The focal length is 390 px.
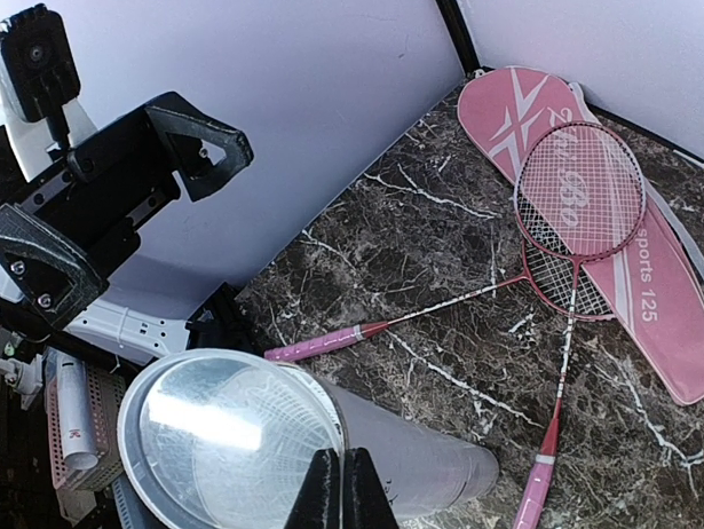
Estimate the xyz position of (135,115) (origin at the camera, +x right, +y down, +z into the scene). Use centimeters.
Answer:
(-12.0, -8.4, 18.5)

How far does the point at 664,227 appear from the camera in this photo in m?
0.410

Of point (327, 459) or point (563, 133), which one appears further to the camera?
point (563, 133)

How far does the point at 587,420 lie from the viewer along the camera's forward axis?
0.375 meters

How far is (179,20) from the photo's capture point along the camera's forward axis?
0.458 m

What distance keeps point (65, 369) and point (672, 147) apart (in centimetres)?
116.5

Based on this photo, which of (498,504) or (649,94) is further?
(649,94)

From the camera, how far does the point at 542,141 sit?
1.838 ft

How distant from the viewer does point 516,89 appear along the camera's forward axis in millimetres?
649

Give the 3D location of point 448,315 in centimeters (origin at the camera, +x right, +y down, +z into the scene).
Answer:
(13.3, 7.0, 52.9)

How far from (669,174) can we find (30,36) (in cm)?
70.9

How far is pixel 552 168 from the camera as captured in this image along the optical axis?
53.2cm

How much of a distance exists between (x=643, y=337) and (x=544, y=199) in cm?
24.0

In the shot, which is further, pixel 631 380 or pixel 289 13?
pixel 289 13

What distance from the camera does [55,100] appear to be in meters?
0.139

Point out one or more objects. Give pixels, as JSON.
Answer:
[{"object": "lid", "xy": [230, 437]}]

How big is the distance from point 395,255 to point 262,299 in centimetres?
26.1

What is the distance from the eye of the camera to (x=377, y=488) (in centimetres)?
7.2
